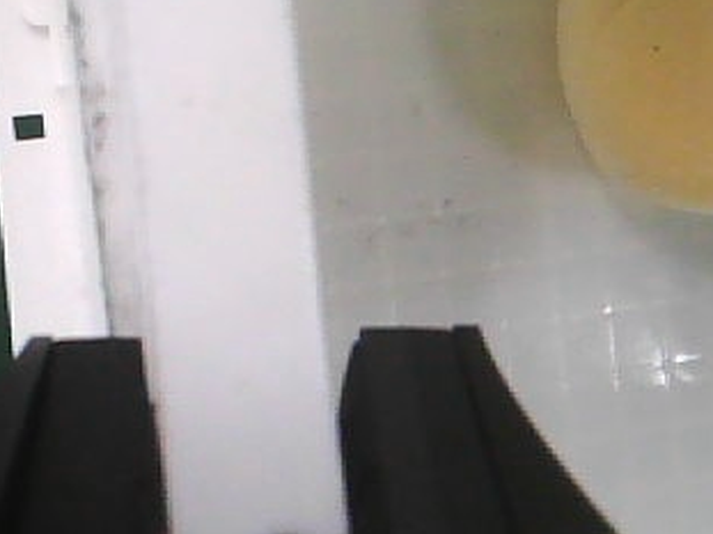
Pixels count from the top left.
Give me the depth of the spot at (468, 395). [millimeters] Maybe 94 mm.
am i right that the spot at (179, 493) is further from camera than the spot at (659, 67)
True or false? false
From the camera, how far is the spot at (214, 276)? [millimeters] Roughly 90 mm from the viewpoint.
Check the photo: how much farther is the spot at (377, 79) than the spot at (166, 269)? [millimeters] The spot at (377, 79) is farther by 231 mm.
